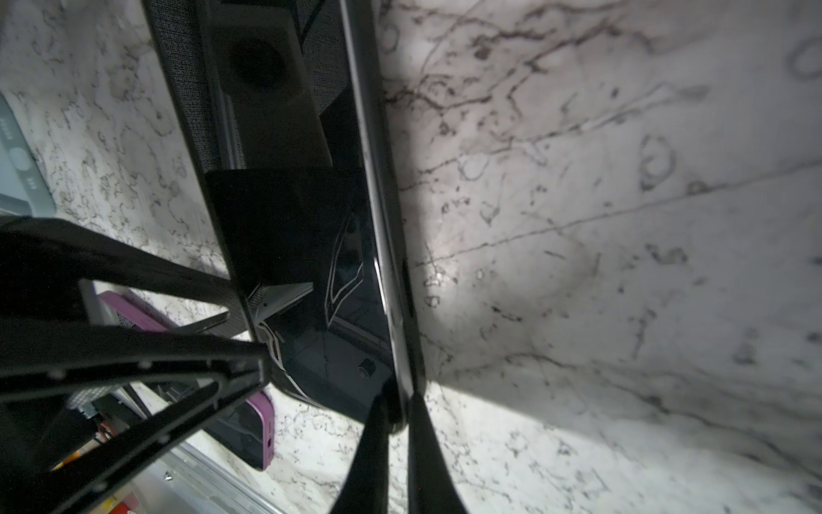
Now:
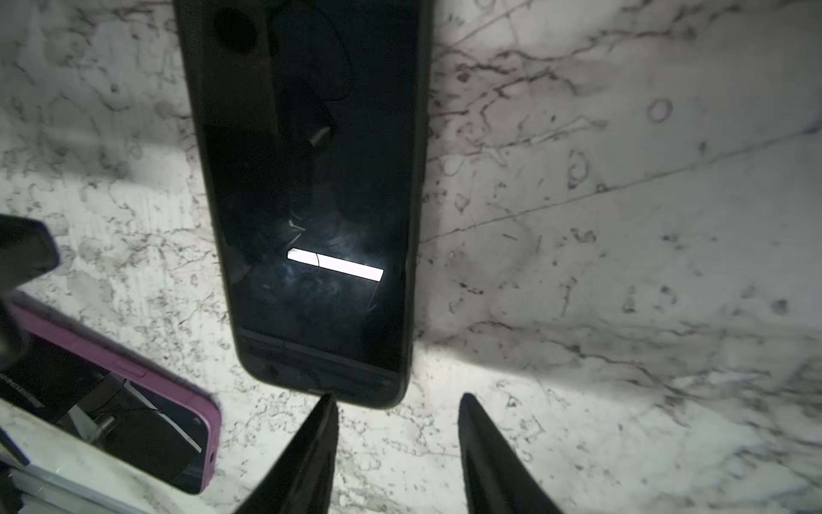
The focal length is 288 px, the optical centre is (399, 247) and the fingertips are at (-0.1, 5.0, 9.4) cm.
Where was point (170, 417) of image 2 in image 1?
[234, 407]
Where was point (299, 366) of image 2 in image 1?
[326, 381]
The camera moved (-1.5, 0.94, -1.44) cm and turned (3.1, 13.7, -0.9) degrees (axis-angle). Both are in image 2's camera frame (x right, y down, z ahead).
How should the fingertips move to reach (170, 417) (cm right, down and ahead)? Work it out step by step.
In image 1: (234, 407)
Lens distortion: small
Corrected for the turn = (234, 407) rotated by (-3.1, -13.7, 0.9) degrees = (113, 460)
Parallax in x = 113 - 170 = -57 px
Pixels from centre = 113 - 399 = -286 px
Depth = (focal length * move right - pixels from centre * move ahead) / parallax = (288 * (-1.5) - (-286) * (-1.44)) / (-57) = (-432 - 411.84) / (-57) = -843.84 / (-57) = 14.8 cm
Right of the camera ~ -11.8 cm
Down from the camera ~ 8.2 cm
From the fingertips = (right, down, depth) - fingertips = (-11.8, 8.2, 14.8) - (-0.1, 5.0, 9.4) = (-11.7, 3.2, 5.4) cm
Between the fingers? no
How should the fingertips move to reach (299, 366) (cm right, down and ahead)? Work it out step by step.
In image 1: (326, 381)
Lens distortion: small
Corrected for the turn = (326, 381) rotated by (-3.1, -13.7, 0.9) degrees = (240, 413)
Parallax in x = 240 - 299 = -59 px
Pixels from centre = 240 - 399 = -159 px
Depth = (focal length * move right - pixels from centre * move ahead) / parallax = (288 * (-1.5) - (-159) * (-1.44)) / (-59) = (-432 - 228.96) / (-59) = -660.96 / (-59) = 11.2 cm
Right of the camera ~ -3.9 cm
Down from the camera ~ 4.3 cm
From the fingertips = (right, down, depth) - fingertips = (-3.9, 4.3, 11.2) - (-0.1, 5.0, 9.4) = (-3.8, -0.7, 1.8) cm
Between the fingers? no
